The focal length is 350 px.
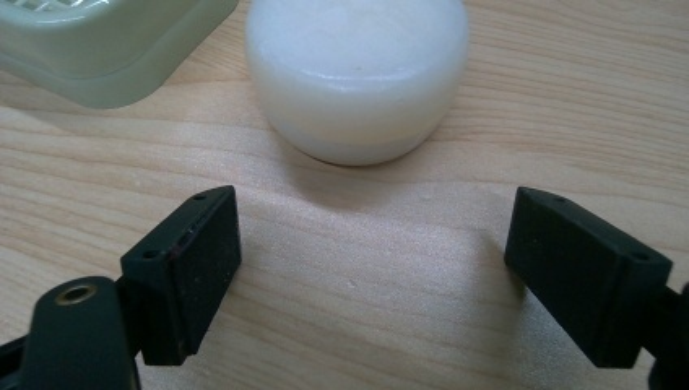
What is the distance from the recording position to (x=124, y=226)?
107mm

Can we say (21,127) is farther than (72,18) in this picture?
Yes

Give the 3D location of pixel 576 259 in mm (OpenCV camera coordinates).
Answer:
(45, 12, 68)

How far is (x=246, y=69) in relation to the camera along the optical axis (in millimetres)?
137

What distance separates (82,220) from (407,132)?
0.102 m

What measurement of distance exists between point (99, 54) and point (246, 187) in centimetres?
6.2

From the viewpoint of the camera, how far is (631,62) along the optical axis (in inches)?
5.52

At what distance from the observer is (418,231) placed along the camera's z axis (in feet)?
0.350

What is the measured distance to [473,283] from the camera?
100mm

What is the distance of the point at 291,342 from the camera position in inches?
3.63

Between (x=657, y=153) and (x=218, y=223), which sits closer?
(x=218, y=223)

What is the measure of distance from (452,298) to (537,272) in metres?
0.025

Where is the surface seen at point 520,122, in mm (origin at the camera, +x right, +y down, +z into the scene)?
(64, -26, 126)

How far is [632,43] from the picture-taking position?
0.478 ft

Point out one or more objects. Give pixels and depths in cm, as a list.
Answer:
- white soap (358, 73): 8.7 cm

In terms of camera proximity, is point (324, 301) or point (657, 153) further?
point (657, 153)

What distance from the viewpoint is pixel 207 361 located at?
9.0 cm

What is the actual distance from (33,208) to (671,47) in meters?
0.243
